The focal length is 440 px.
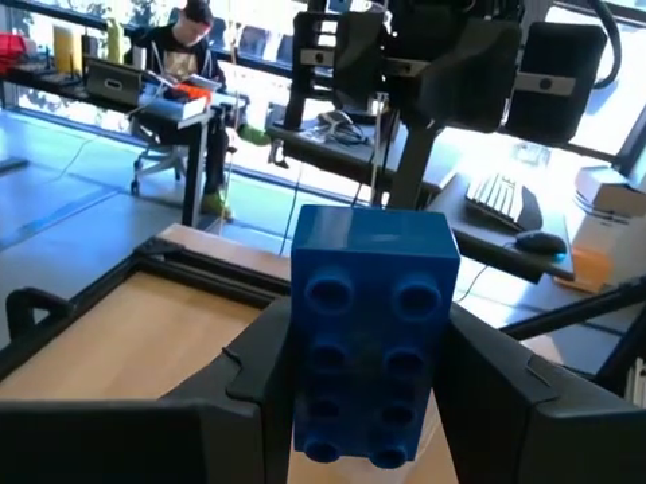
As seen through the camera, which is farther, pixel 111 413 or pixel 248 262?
pixel 248 262

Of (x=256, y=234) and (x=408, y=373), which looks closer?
(x=408, y=373)

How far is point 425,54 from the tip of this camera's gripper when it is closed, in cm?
25.0

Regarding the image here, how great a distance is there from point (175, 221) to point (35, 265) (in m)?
0.85

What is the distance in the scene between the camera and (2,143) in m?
3.09

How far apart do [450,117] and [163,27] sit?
9.676ft

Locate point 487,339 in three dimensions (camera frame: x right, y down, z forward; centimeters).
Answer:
(3.1, 1.8, 8.1)

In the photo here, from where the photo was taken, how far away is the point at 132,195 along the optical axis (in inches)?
114.64

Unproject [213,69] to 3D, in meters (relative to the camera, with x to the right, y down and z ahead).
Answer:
(-0.750, -1.179, 2.965)

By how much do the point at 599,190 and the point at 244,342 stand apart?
3.46 metres

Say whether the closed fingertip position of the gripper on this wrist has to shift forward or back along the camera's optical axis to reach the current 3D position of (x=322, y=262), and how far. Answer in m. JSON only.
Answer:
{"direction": "back", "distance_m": 0.027}

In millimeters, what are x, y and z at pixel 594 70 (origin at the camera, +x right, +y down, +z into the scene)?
(152, -96, 243)

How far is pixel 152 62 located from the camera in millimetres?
2574

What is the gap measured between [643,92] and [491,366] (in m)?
3.85

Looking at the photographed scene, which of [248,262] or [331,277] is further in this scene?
[248,262]

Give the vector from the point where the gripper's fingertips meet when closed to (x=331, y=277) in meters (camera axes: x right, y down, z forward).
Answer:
(-0.008, -0.013, -0.029)

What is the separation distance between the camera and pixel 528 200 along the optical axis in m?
1.23

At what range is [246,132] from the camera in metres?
3.07

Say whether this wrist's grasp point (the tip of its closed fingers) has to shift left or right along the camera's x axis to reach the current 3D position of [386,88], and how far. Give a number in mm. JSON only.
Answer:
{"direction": "right", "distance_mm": 35}

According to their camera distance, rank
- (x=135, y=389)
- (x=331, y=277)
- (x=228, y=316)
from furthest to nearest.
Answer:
1. (x=228, y=316)
2. (x=135, y=389)
3. (x=331, y=277)

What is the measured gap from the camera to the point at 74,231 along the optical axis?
93.17 inches

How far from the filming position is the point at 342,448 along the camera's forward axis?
102 millimetres

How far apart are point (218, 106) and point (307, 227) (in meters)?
2.27

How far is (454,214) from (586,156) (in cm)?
284.5

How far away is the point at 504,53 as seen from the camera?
0.25 meters

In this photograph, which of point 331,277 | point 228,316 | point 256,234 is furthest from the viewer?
point 256,234

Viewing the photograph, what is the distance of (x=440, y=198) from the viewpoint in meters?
1.13
